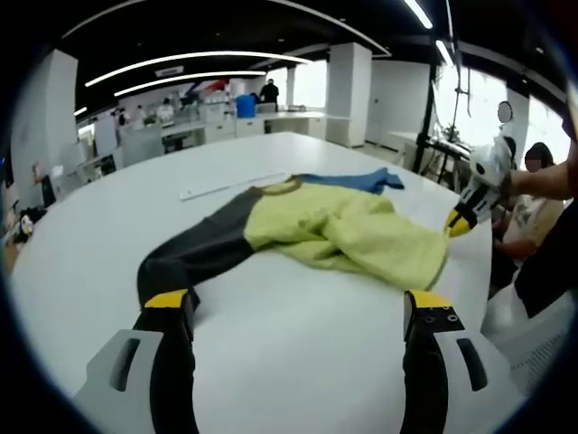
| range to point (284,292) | 0.214m |
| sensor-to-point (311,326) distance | 0.176m |
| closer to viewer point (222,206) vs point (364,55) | Point (222,206) |
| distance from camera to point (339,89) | 3.686m |
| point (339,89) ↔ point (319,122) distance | 1.636m |
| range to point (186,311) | 0.082m |
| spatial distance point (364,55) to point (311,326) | 5.094m |
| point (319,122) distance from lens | 2.948m |
